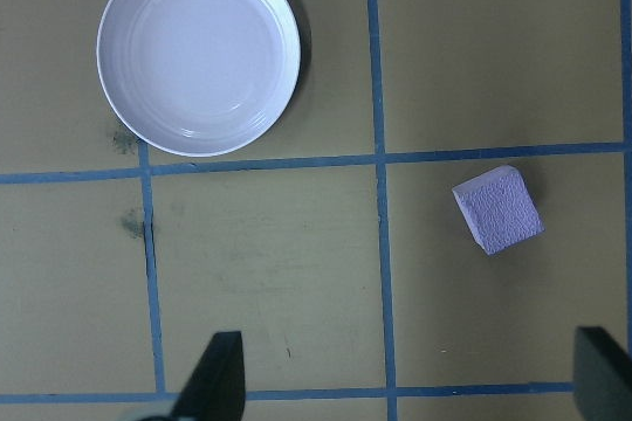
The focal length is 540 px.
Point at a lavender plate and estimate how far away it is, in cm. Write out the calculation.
Pixel: (199, 50)
Endpoints: (96, 52), (300, 52)
Size in pixels = 300 − 96 = 204 px
Real size ≈ 19.7 cm
Distance from the camera = focal length × real size / size in pixels = 540 × 19.7 / 204 = 52.1 cm
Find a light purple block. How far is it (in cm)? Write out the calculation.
Pixel: (497, 209)
Endpoints: (467, 223), (530, 195)
Size in pixels = √((530 − 467)² + (223 − 195)²) = 69 px
Real size ≈ 6.0 cm
Distance from the camera = focal length × real size / size in pixels = 540 × 6.0 / 69 = 47.0 cm
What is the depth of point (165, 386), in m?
0.56
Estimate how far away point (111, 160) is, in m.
0.55
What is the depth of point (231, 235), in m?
0.55
